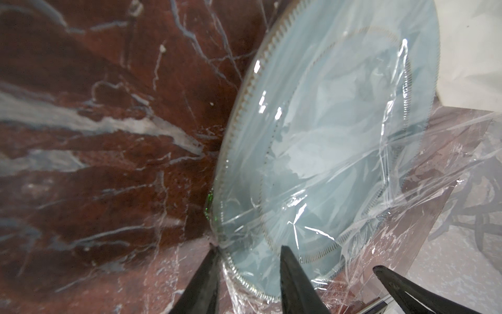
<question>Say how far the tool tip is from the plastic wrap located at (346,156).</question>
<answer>Something like 9.2 cm.</answer>
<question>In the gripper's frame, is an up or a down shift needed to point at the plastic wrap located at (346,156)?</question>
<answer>Move the gripper up.</answer>
